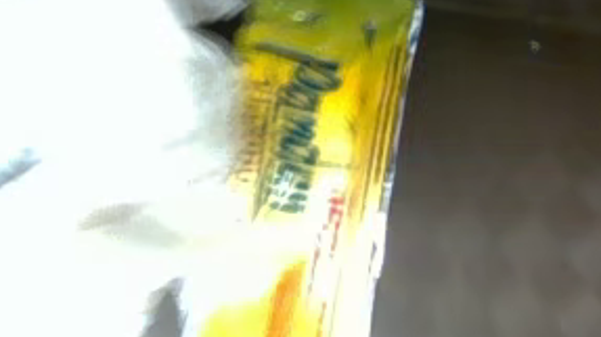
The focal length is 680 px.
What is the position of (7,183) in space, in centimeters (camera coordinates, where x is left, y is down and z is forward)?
(7.4, 0.4, 17.1)

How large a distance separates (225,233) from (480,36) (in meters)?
0.088

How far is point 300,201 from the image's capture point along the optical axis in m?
0.165

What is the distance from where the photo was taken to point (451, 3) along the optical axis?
189 millimetres

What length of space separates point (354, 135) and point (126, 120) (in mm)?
55

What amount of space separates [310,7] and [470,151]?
58 mm

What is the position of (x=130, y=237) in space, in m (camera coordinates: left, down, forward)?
(0.041, 0.017, 0.162)

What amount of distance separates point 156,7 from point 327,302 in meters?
0.084

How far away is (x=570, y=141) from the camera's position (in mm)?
187

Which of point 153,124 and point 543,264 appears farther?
point 543,264

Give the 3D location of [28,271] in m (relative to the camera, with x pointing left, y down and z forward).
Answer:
(0.066, 0.025, 0.162)

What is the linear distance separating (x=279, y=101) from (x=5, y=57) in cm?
7.3

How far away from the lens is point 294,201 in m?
0.165

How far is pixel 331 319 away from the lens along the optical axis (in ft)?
0.539

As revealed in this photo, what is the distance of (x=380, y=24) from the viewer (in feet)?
0.556

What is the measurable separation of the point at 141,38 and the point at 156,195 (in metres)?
0.039

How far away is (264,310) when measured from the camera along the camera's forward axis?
0.165 metres

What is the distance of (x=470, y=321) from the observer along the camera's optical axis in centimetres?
18.8

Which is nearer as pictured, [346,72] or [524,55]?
[346,72]

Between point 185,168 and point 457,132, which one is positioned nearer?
point 185,168

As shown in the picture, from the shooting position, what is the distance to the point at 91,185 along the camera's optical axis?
162 mm
